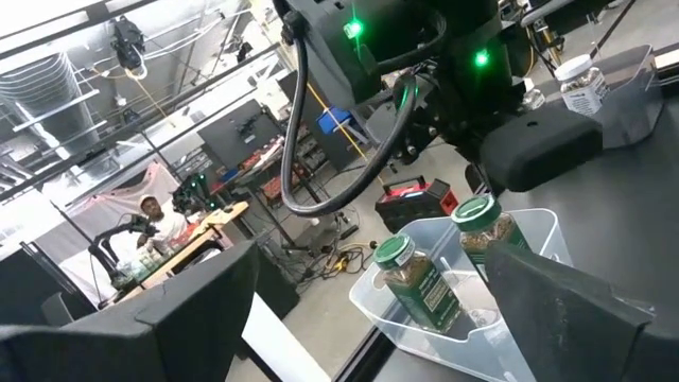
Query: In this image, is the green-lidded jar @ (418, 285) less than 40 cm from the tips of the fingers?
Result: yep
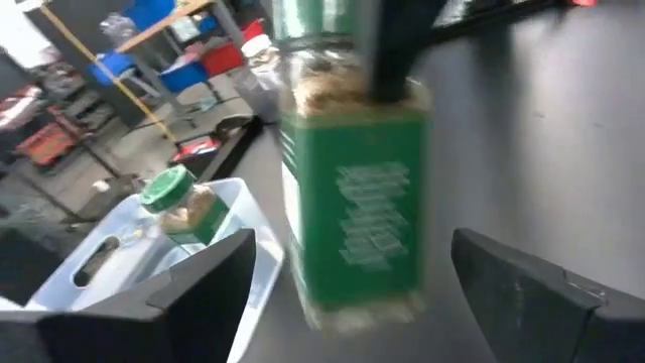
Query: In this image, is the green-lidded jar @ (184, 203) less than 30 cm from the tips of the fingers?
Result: yep
